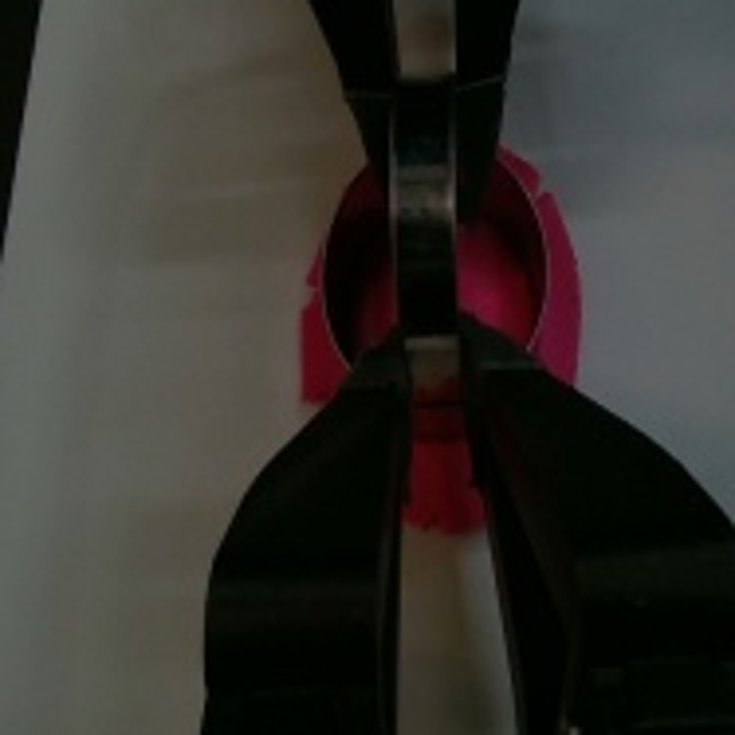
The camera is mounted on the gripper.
From the viewpoint of this photo, the spot at [579, 80] is 19cm away.
From the viewpoint of this photo, the spot at [135, 273] is 19cm away.
From the viewpoint of this photo, the spot at [674, 501] is 8cm away.
From the viewpoint of this photo, the spot at [709, 155] is 18cm away.
From the viewpoint of this photo, the spot at [186, 155] is 20cm away.
From the viewpoint of this photo, the spot at [701, 178] is 17cm away.
